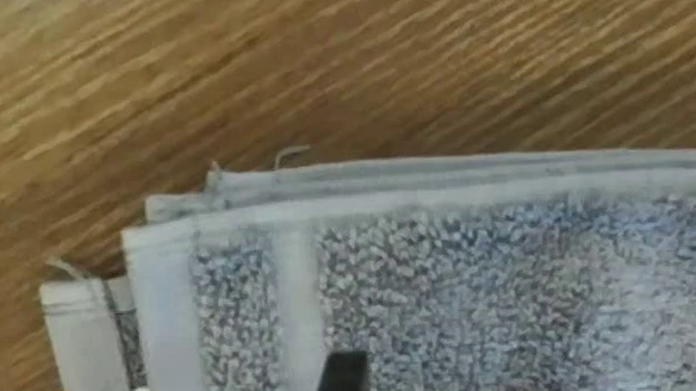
- the point at (578, 67) camera distance: 20 centimetres
- the point at (23, 331) range from camera: 21 centimetres
- distance camera to the point at (119, 28): 19 centimetres
- the point at (457, 330) z-depth: 20 centimetres
- distance from camera to the point at (483, 55): 20 centimetres
